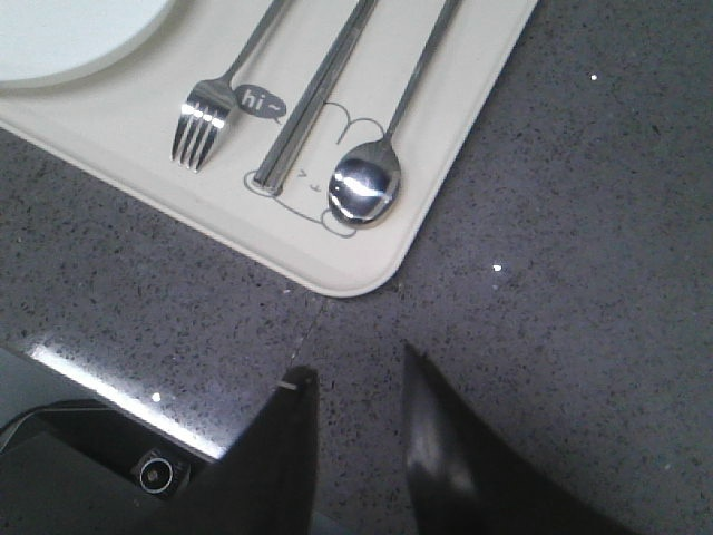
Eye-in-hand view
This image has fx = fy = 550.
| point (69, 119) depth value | 30 cm |
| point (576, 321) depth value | 29 cm |
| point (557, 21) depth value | 34 cm |
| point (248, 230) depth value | 29 cm |
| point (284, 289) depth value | 28 cm |
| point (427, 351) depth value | 28 cm |
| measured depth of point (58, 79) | 29 cm |
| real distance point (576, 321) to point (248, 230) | 18 cm |
